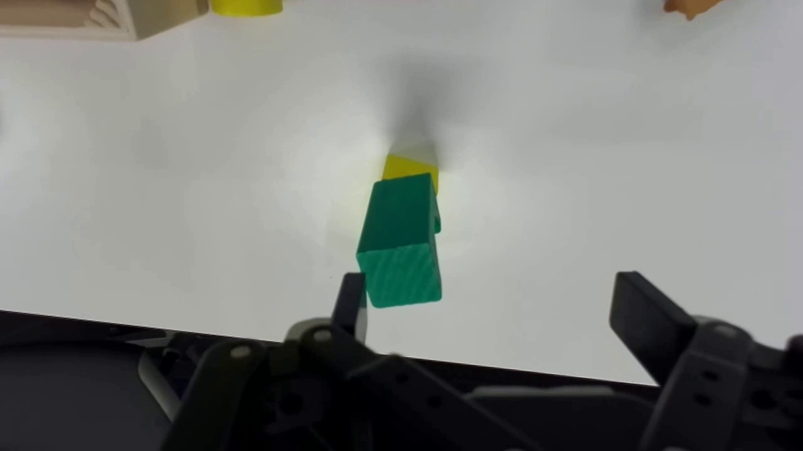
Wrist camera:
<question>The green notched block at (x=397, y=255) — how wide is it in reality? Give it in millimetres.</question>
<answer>31mm.</answer>
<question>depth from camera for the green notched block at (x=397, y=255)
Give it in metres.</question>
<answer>0.177m.</answer>
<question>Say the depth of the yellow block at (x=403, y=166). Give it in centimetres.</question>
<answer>24.3cm.</answer>
